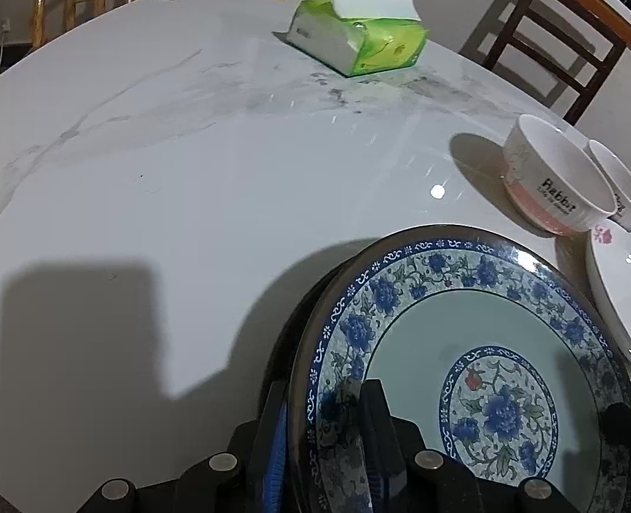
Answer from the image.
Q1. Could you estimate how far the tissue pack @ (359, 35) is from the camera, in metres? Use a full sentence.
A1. The tissue pack @ (359, 35) is at a depth of 0.299 metres.

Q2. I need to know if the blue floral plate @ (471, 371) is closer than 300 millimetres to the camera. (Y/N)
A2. Y

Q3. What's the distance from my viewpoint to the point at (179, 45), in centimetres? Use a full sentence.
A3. The point at (179, 45) is at a depth of 31.2 centimetres.

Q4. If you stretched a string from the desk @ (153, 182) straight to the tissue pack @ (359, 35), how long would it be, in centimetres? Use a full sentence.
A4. The actual distance between the desk @ (153, 182) and the tissue pack @ (359, 35) is close to 23.7 centimetres.

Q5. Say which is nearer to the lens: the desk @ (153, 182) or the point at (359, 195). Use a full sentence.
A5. Of the desk @ (153, 182) and the point at (359, 195), the camera is closer to the desk @ (153, 182).

